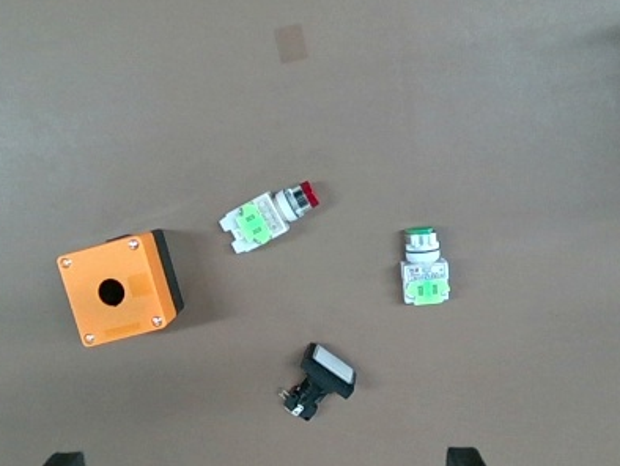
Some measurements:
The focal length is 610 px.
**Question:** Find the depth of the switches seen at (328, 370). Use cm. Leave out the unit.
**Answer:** 52.2

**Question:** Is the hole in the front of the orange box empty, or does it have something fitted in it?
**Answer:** The hole in the orange box is empty.

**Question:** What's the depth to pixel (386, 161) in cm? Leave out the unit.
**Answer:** 52.9

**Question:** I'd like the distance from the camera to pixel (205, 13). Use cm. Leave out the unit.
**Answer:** 52.0

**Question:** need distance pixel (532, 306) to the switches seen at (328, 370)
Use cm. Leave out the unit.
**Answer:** 19.0

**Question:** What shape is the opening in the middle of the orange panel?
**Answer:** Round

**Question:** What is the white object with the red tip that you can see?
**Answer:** A push button switch

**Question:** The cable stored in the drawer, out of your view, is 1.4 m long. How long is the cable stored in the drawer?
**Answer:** The cable in the drawer is 1.4 m long.

